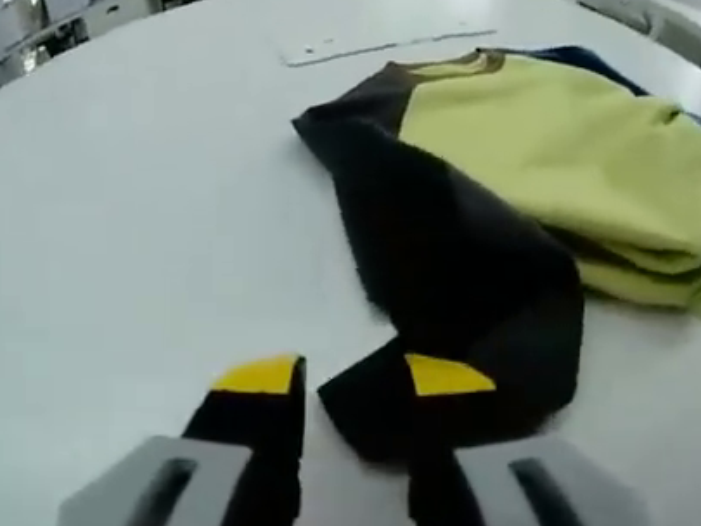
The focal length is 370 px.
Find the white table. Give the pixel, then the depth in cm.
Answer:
[71, 213], 21.9 cm

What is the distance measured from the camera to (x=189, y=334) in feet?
0.54

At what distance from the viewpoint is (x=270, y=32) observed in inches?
16.75

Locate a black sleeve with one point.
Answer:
(461,282)

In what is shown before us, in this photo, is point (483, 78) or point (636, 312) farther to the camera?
point (483, 78)

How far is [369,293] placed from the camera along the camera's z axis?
0.557 feet

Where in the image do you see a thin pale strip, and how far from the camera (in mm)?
(383, 45), 362 mm

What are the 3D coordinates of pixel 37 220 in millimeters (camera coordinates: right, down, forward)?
(-259, -22, 218)

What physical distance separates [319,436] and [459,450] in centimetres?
8.1

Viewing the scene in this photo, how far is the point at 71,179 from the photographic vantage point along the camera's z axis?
24.6cm

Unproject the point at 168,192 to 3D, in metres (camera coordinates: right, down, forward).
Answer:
(-0.125, -0.045, 0.226)

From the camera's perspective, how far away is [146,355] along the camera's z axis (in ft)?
0.51

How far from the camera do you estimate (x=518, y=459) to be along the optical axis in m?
0.06

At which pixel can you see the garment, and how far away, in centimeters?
(556, 170), 19.5 centimeters

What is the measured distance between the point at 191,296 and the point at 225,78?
0.27m

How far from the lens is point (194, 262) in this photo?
18.9cm

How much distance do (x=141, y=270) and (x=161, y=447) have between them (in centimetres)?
15.0

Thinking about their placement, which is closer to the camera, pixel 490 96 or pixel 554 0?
pixel 490 96

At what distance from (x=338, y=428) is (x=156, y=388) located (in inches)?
3.36

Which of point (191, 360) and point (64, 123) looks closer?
point (191, 360)

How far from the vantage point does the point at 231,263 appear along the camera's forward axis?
188 millimetres
